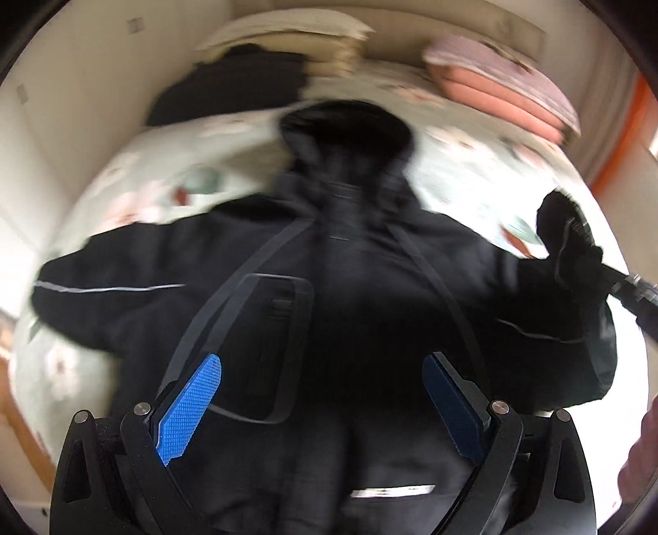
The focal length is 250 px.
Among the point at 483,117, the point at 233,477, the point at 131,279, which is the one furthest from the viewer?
the point at 483,117

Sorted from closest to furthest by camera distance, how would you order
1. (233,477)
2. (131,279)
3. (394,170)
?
(233,477)
(131,279)
(394,170)

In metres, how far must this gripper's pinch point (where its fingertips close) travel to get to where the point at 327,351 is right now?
0.13

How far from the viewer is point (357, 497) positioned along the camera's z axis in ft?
0.58

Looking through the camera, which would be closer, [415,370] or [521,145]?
[415,370]

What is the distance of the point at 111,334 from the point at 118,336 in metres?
0.01

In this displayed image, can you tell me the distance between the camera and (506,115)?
665mm

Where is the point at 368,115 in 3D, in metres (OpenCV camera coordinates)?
(0.077, -0.295, 0.380)

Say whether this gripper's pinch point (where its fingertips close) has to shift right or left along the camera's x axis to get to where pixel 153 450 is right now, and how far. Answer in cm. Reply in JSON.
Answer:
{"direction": "left", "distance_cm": 4.7}

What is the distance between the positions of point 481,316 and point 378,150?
31.7 centimetres

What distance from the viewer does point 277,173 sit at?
16.71 inches

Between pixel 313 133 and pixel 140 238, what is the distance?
34.7cm

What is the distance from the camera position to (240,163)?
1.465 ft

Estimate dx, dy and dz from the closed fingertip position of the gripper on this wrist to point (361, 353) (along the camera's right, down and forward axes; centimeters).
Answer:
(3.8, 4.2, 12.4)

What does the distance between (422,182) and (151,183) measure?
22.35 inches

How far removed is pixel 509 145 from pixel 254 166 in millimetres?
760

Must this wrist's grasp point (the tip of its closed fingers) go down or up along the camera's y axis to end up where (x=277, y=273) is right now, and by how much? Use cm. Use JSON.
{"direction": "up", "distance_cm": 4.3}

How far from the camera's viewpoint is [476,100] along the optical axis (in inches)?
26.39

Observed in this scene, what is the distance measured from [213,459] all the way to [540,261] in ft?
1.65

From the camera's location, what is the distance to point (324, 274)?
0.30m

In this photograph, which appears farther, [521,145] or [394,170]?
[521,145]

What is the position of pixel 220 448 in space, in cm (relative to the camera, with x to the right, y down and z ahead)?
(-10.7, 17.2, 20.1)

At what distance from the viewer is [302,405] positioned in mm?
229

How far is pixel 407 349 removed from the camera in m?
0.26

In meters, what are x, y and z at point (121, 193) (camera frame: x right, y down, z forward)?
(-0.482, -0.205, 0.431)

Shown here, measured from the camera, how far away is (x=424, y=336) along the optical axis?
0.854 feet

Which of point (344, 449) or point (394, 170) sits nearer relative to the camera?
point (344, 449)
